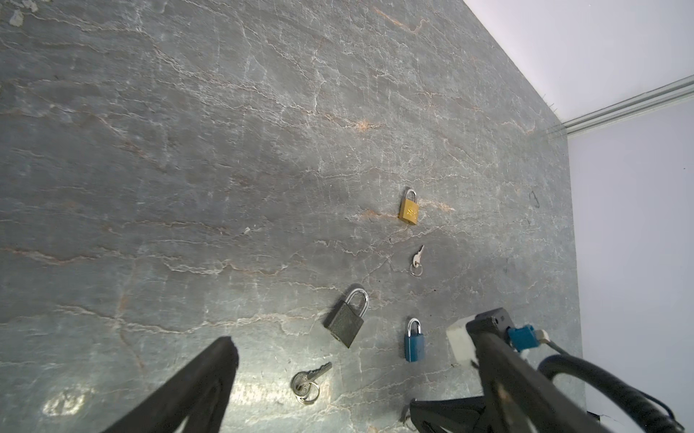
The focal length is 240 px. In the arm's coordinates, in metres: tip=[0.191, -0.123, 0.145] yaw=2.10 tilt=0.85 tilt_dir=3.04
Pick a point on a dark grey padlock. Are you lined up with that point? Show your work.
Dark grey padlock: at (347, 322)
Spot straight below the gripper: (257, 305)
Error right in the image: about 0.081 m
Error up in the image: about -0.020 m
Image right, in the arm's axes = (cos(yaw), sin(yaw)) = (cos(2.10), sin(2.10)) = (-0.505, 0.863)
Image up, in the arm's axes = (-sin(yaw), cos(yaw)) = (-0.863, -0.505)
Move = error right * image right + error up * image up = 0.081 * (-0.505, 0.863) + (-0.020) * (-0.863, -0.505) = (-0.024, 0.080) m
Goal = tip + move = (0.191, -0.123) + (-0.024, 0.080) = (0.167, -0.043) m
Length of the move = sqrt((-0.024)^2 + 0.080^2) = 0.084 m
Lined up (within 0.02 m)? 0.084 >= 0.02, so no
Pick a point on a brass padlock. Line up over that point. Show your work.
Brass padlock: at (409, 212)
Spot straight below the gripper: (257, 305)
Error right in the image: about 0.172 m
Error up in the image: about 0.090 m
Image right, in the arm's axes = (cos(yaw), sin(yaw)) = (cos(2.10), sin(2.10)) = (-0.505, 0.863)
Image up, in the arm's axes = (-sin(yaw), cos(yaw)) = (-0.863, -0.505)
Move = error right * image right + error up * image up = 0.172 * (-0.505, 0.863) + 0.090 * (-0.863, -0.505) = (-0.165, 0.103) m
Goal = tip + move = (0.191, -0.123) + (-0.165, 0.103) = (0.026, -0.020) m
Length of the move = sqrt((-0.165)^2 + 0.103^2) = 0.195 m
Lined up already (within 0.02 m)? 0.195 >= 0.02, so no
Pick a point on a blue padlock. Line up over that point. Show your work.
Blue padlock: at (414, 343)
Spot straight below the gripper: (257, 305)
Error right in the image: about 0.172 m
Error up in the image: about -0.052 m
Image right, in the arm's axes = (cos(yaw), sin(yaw)) = (cos(2.10), sin(2.10)) = (-0.505, 0.863)
Image up, in the arm's axes = (-sin(yaw), cos(yaw)) = (-0.863, -0.505)
Move = error right * image right + error up * image up = 0.172 * (-0.505, 0.863) + (-0.052) * (-0.863, -0.505) = (-0.042, 0.175) m
Goal = tip + move = (0.191, -0.123) + (-0.042, 0.175) = (0.149, 0.052) m
Length of the move = sqrt((-0.042)^2 + 0.175^2) = 0.180 m
Lined up already (within 0.02 m)? 0.180 >= 0.02, so no
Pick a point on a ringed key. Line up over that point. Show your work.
Ringed key: at (310, 377)
Spot straight below the gripper: (257, 305)
Error right in the image: about 0.049 m
Error up in the image: about -0.062 m
Image right, in the arm's axes = (cos(yaw), sin(yaw)) = (cos(2.10), sin(2.10)) = (-0.505, 0.863)
Image up, in the arm's axes = (-sin(yaw), cos(yaw)) = (-0.863, -0.505)
Move = error right * image right + error up * image up = 0.049 * (-0.505, 0.863) + (-0.062) * (-0.863, -0.505) = (0.029, 0.074) m
Goal = tip + move = (0.191, -0.123) + (0.029, 0.074) = (0.220, -0.049) m
Length of the move = sqrt(0.029^2 + 0.074^2) = 0.079 m
Lined up already (within 0.02 m)? 0.079 >= 0.02, so no
